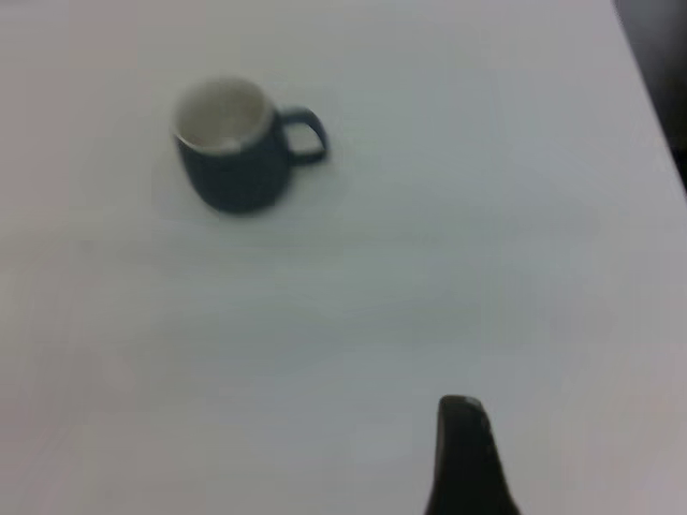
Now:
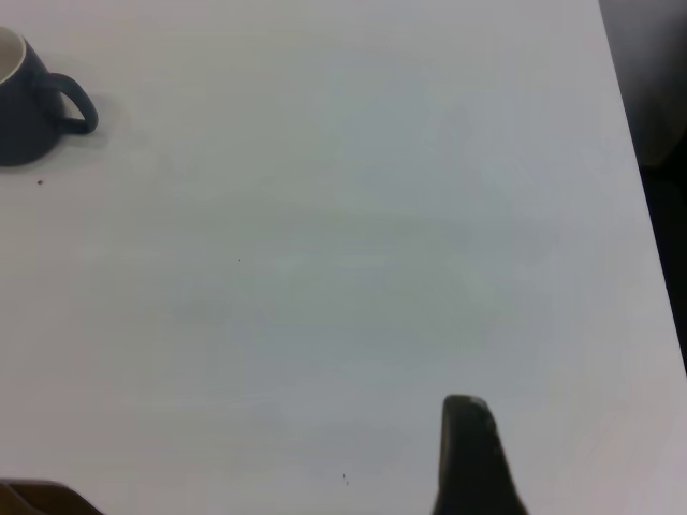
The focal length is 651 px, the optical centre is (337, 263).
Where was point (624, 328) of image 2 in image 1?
[682, 330]
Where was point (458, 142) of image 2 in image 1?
[490, 157]
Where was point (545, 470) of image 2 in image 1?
[617, 485]
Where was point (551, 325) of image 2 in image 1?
[606, 335]
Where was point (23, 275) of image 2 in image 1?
[83, 338]
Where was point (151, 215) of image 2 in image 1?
[197, 266]
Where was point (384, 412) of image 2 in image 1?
hidden
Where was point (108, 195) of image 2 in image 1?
[155, 251]
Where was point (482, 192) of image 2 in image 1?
[520, 205]
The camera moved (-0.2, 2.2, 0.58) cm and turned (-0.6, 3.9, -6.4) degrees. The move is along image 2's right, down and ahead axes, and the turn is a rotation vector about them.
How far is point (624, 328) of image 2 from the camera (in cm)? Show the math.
In image 1: (682, 330)
Lens distortion: small
With the camera's turn undone = (682, 330) rotated by (0.6, -3.9, 6.4) degrees = (618, 355)
Parallax in y = 355 - 328 = 27 px
Pixels from centre = 355 - 263 = 92 px
Depth = (focal length * move down - pixels from centre * move ahead) / parallax = (651 * 2.2 - 92 * 0.58) / 27 = (1432.2 - 53.36) / 27 = 1378.84 / 27 = 51.1 cm
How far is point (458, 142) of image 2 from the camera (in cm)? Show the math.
In image 1: (490, 157)
Lens distortion: small
With the camera's turn undone = (490, 157) rotated by (0.6, -3.9, 6.4) degrees = (455, 167)
Parallax in y = 167 - 142 = 25 px
Pixels from centre = 167 - 263 = -96 px
Depth = (focal length * move down - pixels from centre * move ahead) / parallax = (651 * 2.2 - (-96) * 0.58) / 25 = (1432.2 - (-55.68)) / 25 = 1487.88 / 25 = 59.5 cm
